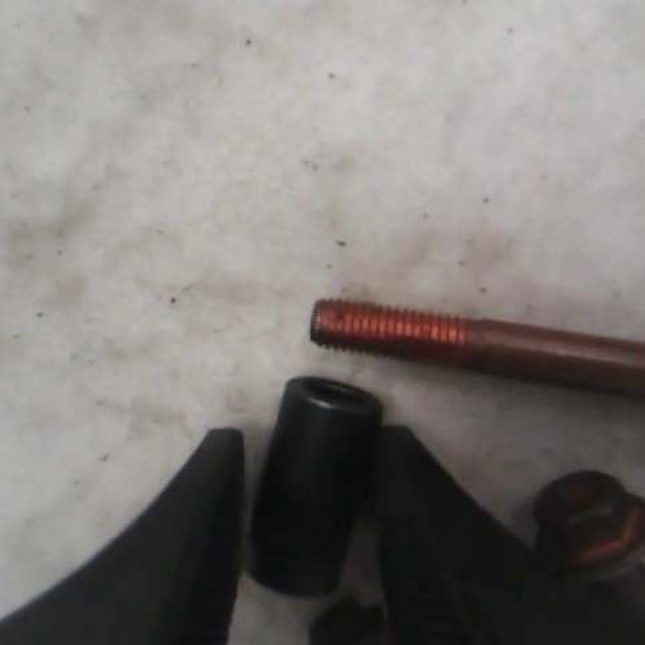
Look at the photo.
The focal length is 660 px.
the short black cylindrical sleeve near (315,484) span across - 18 mm
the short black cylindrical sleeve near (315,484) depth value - 110 mm
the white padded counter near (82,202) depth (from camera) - 124 mm
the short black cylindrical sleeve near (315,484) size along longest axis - 36 mm
